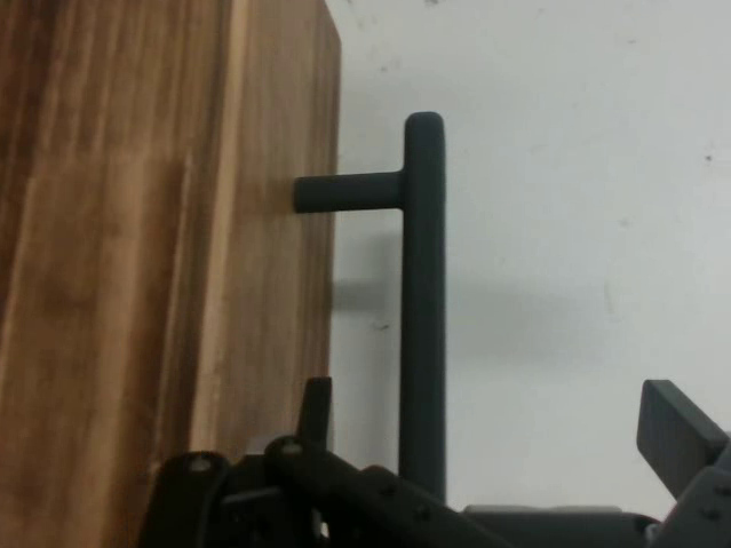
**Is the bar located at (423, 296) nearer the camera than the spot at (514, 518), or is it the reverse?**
The spot at (514, 518).

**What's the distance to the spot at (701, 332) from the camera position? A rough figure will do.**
0.28 m.

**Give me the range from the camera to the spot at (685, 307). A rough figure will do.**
0.28 m.

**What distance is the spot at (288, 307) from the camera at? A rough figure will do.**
0.25 m.

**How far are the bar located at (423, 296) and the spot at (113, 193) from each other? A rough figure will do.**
0.10 m.

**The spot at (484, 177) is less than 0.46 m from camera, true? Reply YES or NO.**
YES.

